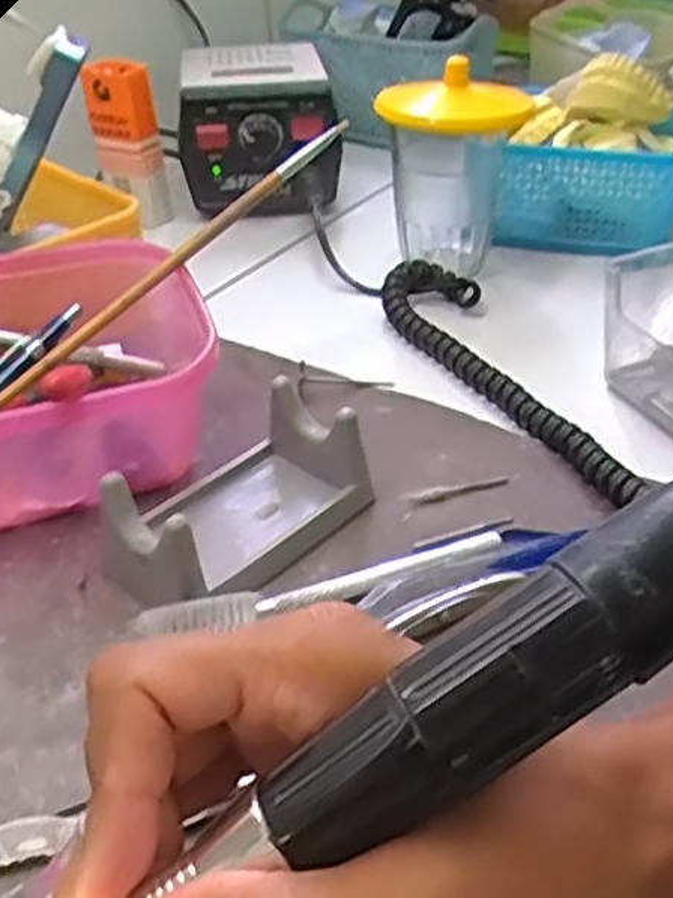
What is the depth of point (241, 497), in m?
0.322
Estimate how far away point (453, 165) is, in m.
0.496
